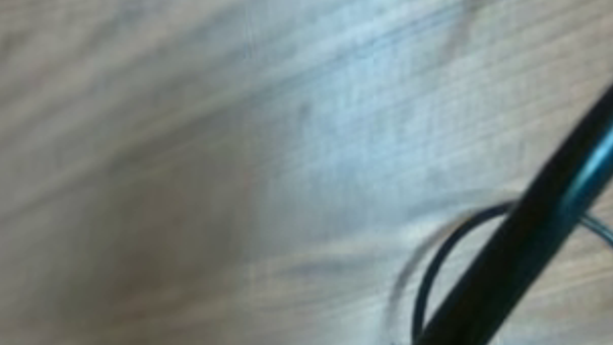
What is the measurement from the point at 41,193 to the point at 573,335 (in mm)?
244

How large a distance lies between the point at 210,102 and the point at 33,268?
0.329ft

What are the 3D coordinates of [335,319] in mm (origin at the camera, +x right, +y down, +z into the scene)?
(14, 65, 294)

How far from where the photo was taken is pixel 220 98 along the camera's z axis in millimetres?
286

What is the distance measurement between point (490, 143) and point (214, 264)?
0.133m

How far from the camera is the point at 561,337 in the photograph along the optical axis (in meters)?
0.299

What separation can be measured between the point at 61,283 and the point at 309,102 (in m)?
0.128

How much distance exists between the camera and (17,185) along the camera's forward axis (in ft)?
0.933

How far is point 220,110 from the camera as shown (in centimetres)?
28.6

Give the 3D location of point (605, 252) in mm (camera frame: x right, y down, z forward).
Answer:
(141, 38, 297)

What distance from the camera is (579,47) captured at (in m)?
0.291

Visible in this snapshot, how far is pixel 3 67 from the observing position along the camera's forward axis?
0.923ft

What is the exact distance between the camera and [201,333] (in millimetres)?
291

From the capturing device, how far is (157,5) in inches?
11.11

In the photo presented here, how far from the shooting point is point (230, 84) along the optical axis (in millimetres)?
286

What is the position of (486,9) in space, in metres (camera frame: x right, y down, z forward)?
(0.081, -0.073, 0.288)

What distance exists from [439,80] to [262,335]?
13.7cm

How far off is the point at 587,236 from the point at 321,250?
12.4 cm
